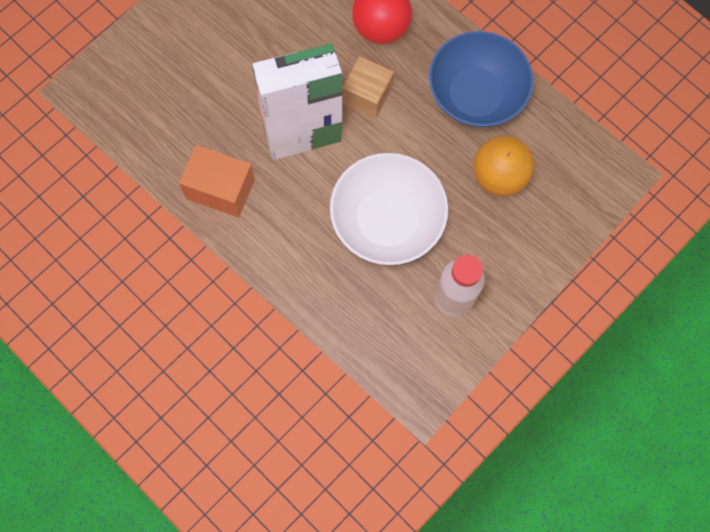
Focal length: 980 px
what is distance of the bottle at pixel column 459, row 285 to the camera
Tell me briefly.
Approximately 0.984 m.

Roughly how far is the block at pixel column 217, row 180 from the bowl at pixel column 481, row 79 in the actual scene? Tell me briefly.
Around 0.338 m, point to point.

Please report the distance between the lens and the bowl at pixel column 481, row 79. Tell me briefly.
1.154 m or so.

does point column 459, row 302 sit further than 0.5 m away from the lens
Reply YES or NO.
YES.

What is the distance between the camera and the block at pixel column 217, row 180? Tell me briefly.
Somewhere near 1.064 m.

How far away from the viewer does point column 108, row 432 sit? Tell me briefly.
Approximately 1.040 m.

